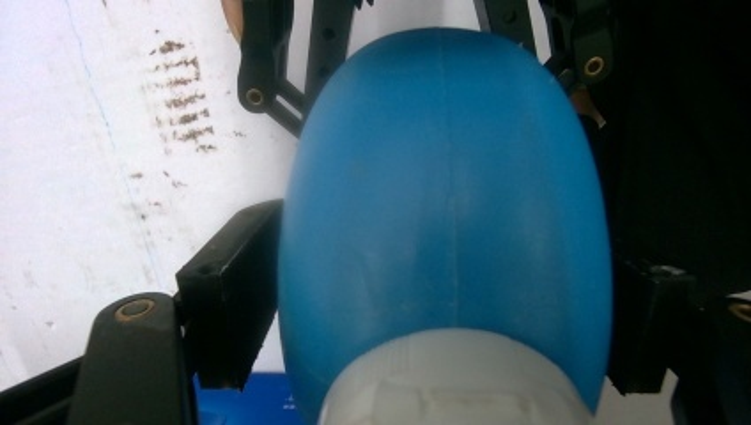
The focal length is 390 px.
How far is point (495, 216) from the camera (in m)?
0.063
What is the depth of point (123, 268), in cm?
30.5
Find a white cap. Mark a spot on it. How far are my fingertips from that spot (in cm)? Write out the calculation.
Where the fingertips would meet: pixel (408, 238), depth: about 11.4 cm
White cap: pixel (454, 376), depth: about 5.4 cm
Ahead = object depth - fingertip depth = 5.4 - 11.4 = -6.0 cm
Right of the fingertips: about 0.1 cm
Down from the fingertips: about 1.6 cm
Total distance = sqrt(ahead^2 + right^2 + down^2) = sqrt((-6.0)^2 + 0.1^2 + 1.6^2) = 6.2 cm
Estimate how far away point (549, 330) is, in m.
0.063
